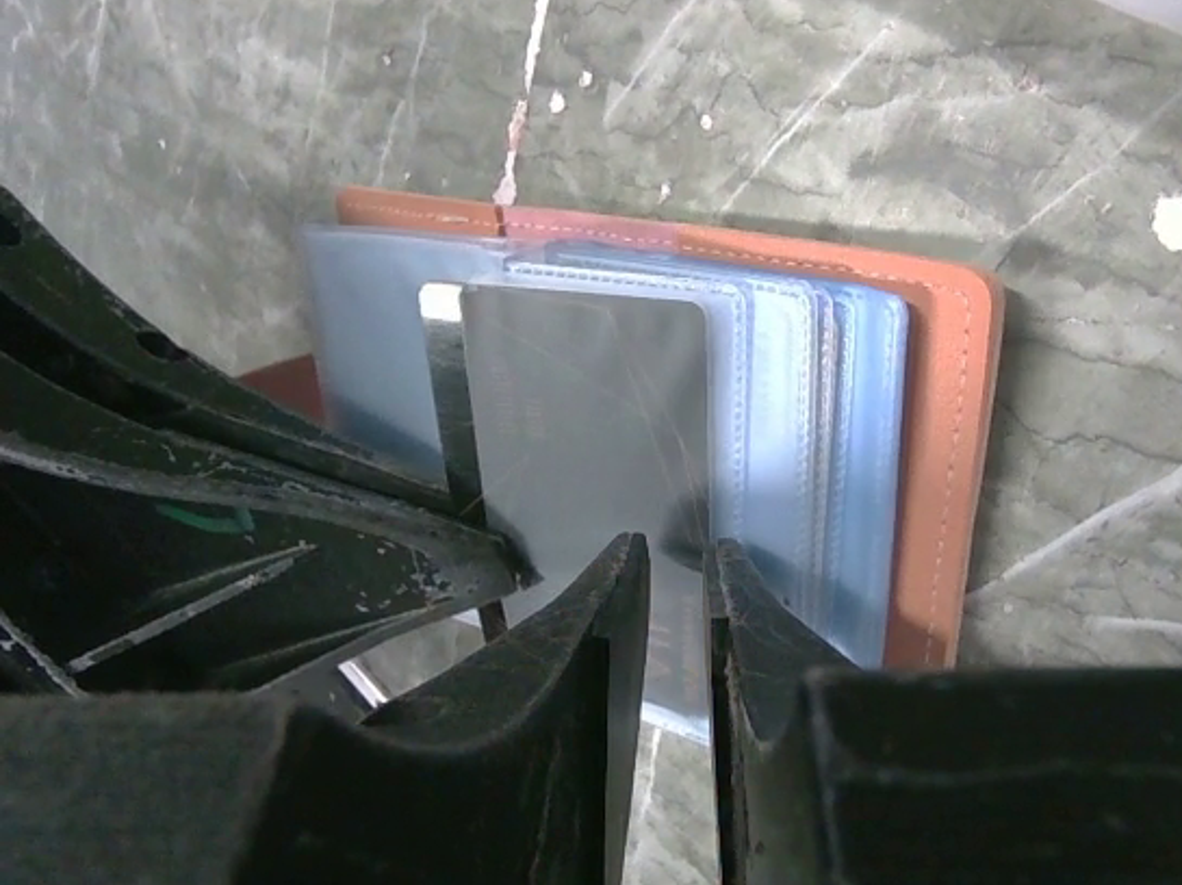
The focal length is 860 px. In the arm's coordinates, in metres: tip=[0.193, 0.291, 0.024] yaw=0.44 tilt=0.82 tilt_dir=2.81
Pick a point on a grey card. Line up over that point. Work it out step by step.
Grey card: pixel (591, 385)
Spot straight below the gripper: (748, 514)
Gap right in the picture ≈ -0.022 m
Gap up in the picture ≈ 0.026 m
Picture right, in the arm's axes = (cos(yaw), sin(yaw)) = (cos(0.44), sin(0.44)) = (0.905, 0.426)
Picture up, in the arm's axes = (-sin(yaw), cos(yaw)) = (-0.426, 0.905)
Move = gap right × picture right + gap up × picture up = -0.022 × (0.905, 0.426) + 0.026 × (-0.426, 0.905) = (-0.031, 0.014) m
New position = tip + move = (0.193, 0.291) + (-0.031, 0.014) = (0.162, 0.305) m
Distance to move = √((-0.031)² + 0.014²) = 0.034 m
Lined up before the move (within 0.02 m)? 0.034 ≥ 0.02, so no
